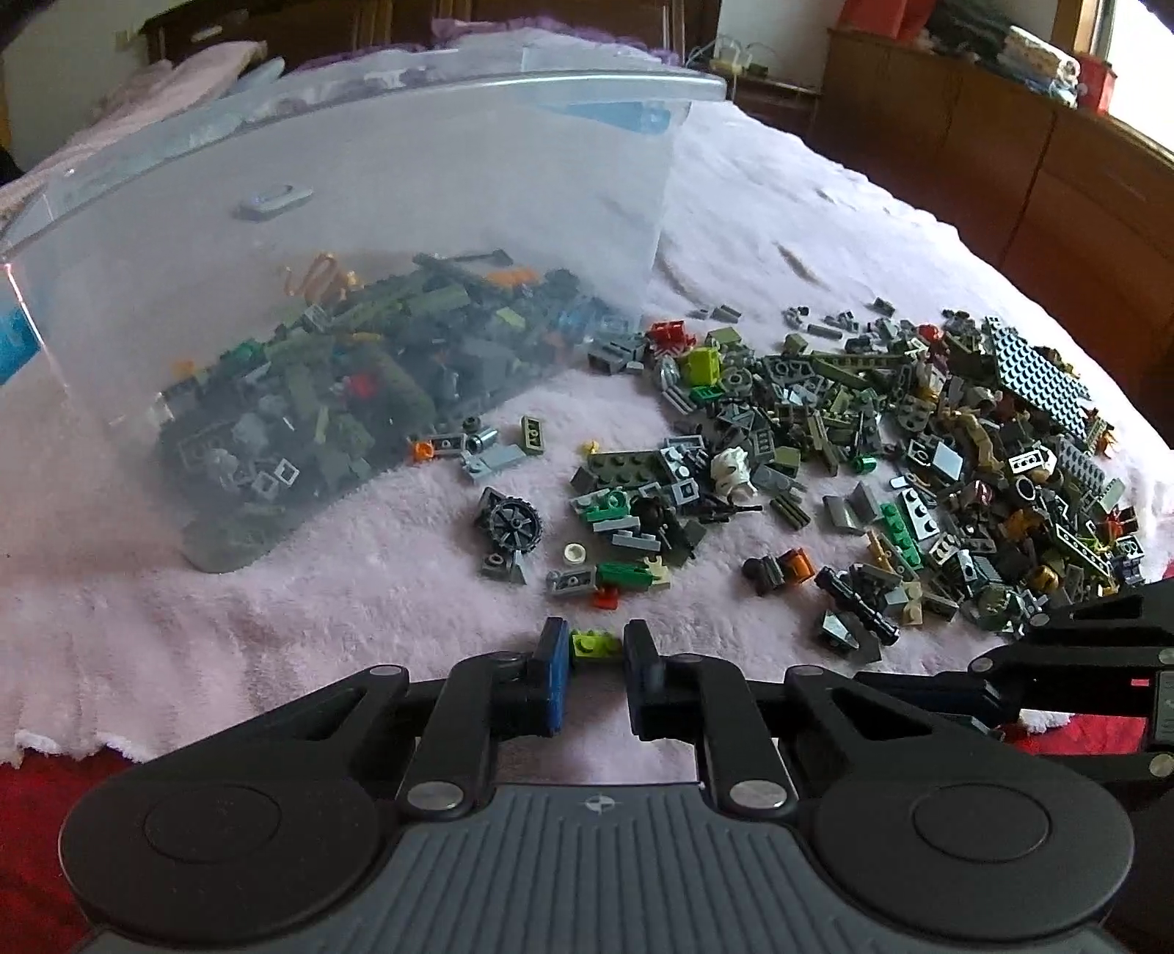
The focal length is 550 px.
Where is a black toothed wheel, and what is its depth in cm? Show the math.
Location: (511, 525)
Endpoints: (486, 522), (541, 527)
Apparent span = √((541 - 486)² + (527 - 522)²) = 55 px
Real span ≈ 2.0 cm
Distance = focal length · real span / apparent span = 550 · 2.0 / 55 = 20.0 cm
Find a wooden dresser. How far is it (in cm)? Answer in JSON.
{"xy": [886, 100], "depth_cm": 126.9}
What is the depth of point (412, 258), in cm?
15.1
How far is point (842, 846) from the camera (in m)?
0.047
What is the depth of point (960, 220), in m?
1.160
